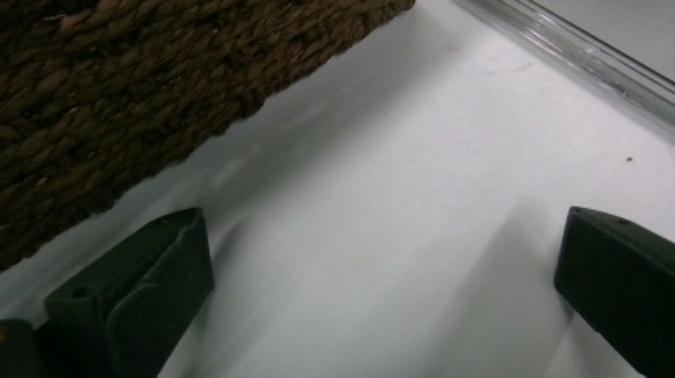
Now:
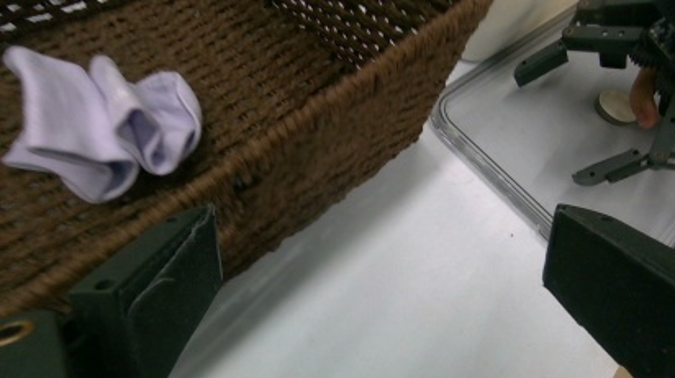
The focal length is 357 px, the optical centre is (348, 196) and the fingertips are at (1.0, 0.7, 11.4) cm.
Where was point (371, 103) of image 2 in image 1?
out of view
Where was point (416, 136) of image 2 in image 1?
[413, 2]
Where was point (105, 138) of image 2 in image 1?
out of view
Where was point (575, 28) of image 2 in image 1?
out of view
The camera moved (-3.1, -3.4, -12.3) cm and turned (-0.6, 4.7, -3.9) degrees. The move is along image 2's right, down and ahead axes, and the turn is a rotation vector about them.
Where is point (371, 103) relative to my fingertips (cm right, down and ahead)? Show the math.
Same point in image 1: out of view, so can't triangulate
Depth ≈ 15.1 cm
Right of the camera = (x − centre x) × depth ÷ focal length = (371 − 348) × 15.1 ÷ 357 = 1.0 cm
Down from the camera = (y − centre y) × depth ÷ focal length = (103 − 196) × 15.1 ÷ 357 = -3.9 cm
Offset = (right, down, depth) − fingertips = (1.0, -3.9, 15.1) − (1.0, 0.7, 11.4) = (0.0, -4.6, 3.7) cm
Between the fingers? no
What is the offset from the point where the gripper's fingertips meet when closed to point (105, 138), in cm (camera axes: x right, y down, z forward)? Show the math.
Same point in image 1: out of view, so can't triangulate
Depth ≈ 19.3 cm
Right of the camera ≈ -13.3 cm
Down from the camera ≈ -3.2 cm
Offset = (right, down, depth) − fingertips = (-13.3, -3.2, 19.3) − (1.0, 0.7, 11.4) = (-14.3, -3.9, 7.9) cm
Between the fingers? no
